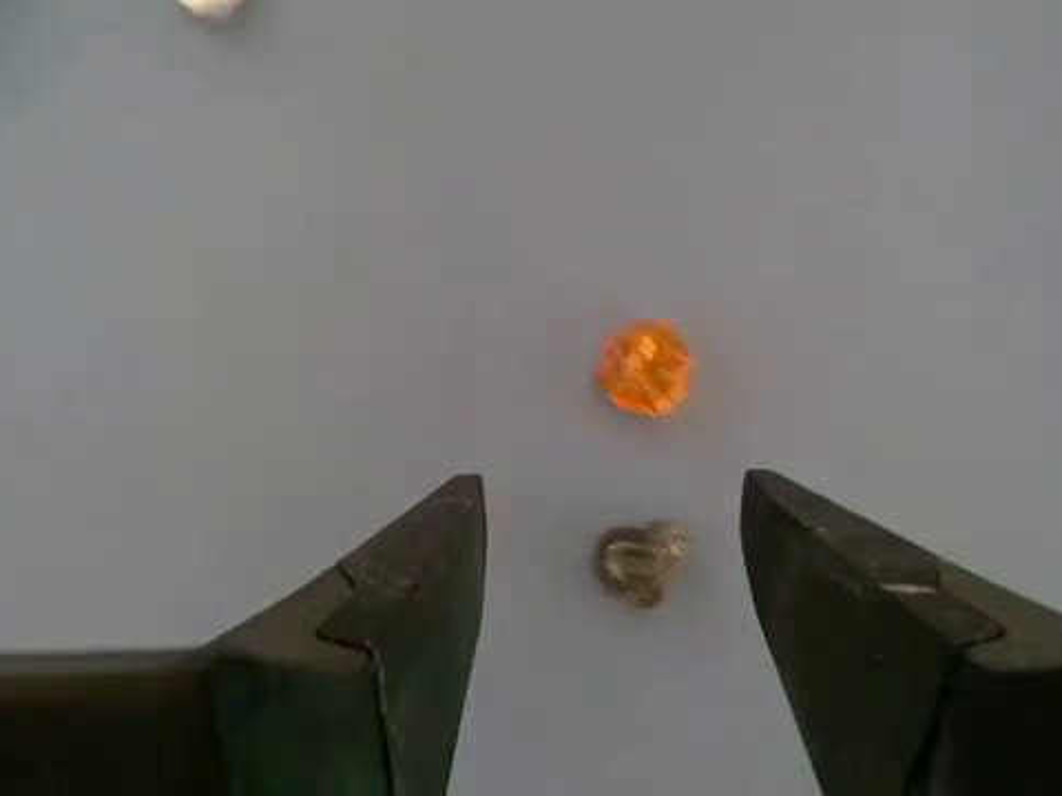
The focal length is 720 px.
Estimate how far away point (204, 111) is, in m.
0.205
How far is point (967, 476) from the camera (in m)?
0.182
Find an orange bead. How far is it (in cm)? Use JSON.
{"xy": [647, 361], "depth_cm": 18.2}
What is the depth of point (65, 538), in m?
0.187
